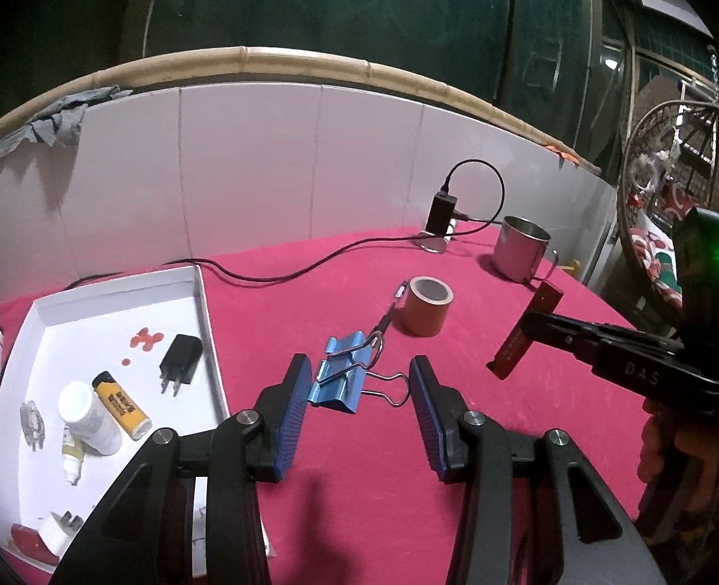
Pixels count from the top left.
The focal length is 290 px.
sensor-to-point at (x=605, y=267) distance: 148.8 centimeters
which nearer the point at (x=594, y=379) vs the point at (x=140, y=415): the point at (x=140, y=415)
est. distance the point at (x=140, y=415) to the point at (x=182, y=260): 25.9 centimeters
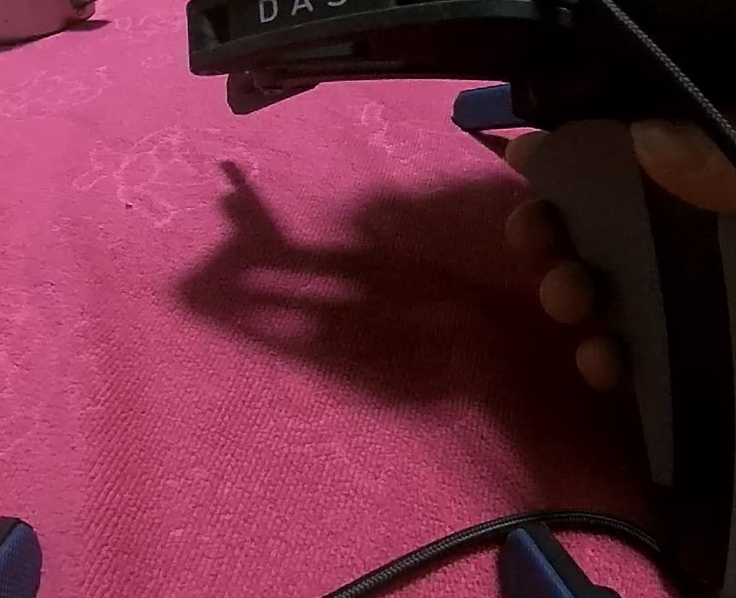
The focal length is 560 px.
sensor-to-point at (x=379, y=489) distance: 14.5 centimeters
which nearer the point at (x=341, y=244) vs the point at (x=485, y=537): the point at (x=485, y=537)
est. distance the point at (x=485, y=537) to the point at (x=201, y=239): 14.0 centimeters
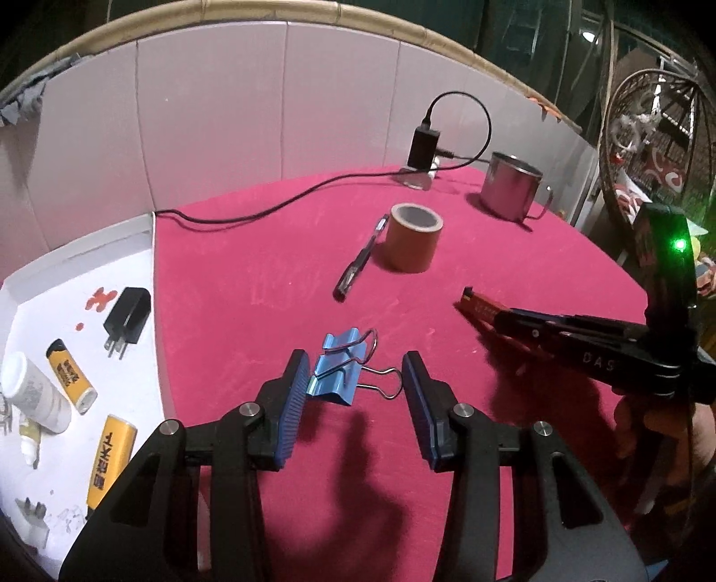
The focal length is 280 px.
sensor-to-point at (x=320, y=106) distance: 33.4 centimeters
which nearer the point at (x=302, y=385) vs the point at (x=486, y=210): the point at (x=302, y=385)
est. distance the point at (x=486, y=210) to the point at (x=324, y=424): 38.7 centimeters
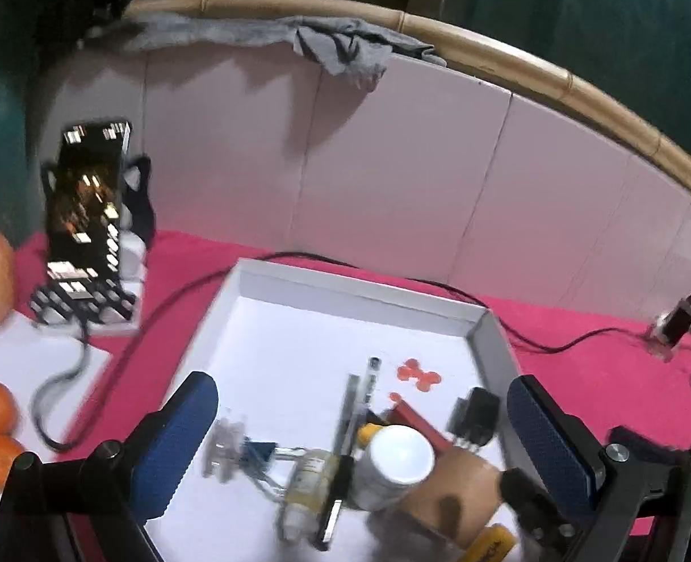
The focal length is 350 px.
sensor-to-point at (x=370, y=14) distance: 28.2 centimeters
which nearer the point at (x=616, y=211) vs the point at (x=199, y=392): the point at (x=199, y=392)
est. distance the point at (x=332, y=132) to the point at (x=616, y=211): 38.3 centimeters
